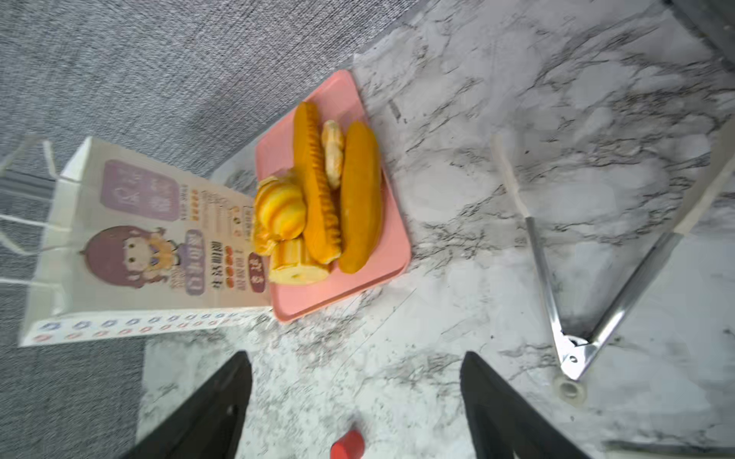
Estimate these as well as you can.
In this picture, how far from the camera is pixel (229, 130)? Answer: About 637 mm
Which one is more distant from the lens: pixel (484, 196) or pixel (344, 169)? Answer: Pixel (344, 169)
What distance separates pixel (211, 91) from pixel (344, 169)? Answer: About 384 mm
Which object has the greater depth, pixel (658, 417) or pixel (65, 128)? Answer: Pixel (65, 128)
